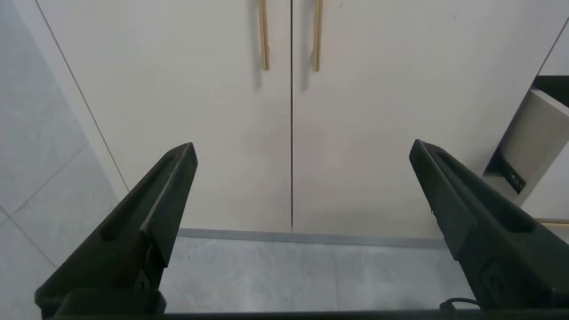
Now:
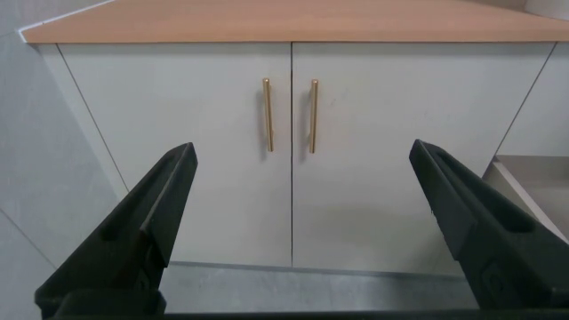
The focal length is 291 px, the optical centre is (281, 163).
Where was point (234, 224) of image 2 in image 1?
[225, 177]
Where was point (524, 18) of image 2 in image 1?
out of view
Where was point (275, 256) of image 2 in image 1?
[273, 219]
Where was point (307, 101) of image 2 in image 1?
[310, 3]
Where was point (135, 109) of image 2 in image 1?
[105, 20]
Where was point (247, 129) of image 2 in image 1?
[238, 45]
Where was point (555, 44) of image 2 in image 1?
out of view
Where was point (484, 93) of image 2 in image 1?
out of view
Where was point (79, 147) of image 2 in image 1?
[40, 71]
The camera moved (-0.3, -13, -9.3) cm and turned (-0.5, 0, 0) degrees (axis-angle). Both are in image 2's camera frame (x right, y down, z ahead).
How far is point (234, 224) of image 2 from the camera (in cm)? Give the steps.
Same point in image 1: (225, 177)
Lens distortion: small
Without the rotation = (225, 177) rotated by (0.5, 0, 0) degrees = (225, 174)
Disparity in y = 174 − 224 = -50 px
Pixels from centre = 174 − 163 = 11 px
Depth = (focal length × move down − pixels from centre × move ahead) / disparity = (291 × (-13) − 11 × (-9.3)) / (-50) = (-3783 − (-102.3)) / (-50) = -3680.7 / (-50) = 73.6 cm
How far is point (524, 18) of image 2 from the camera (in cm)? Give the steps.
Same point in image 1: out of view, so can't triangulate
Depth by eye ≈ 47.4 cm
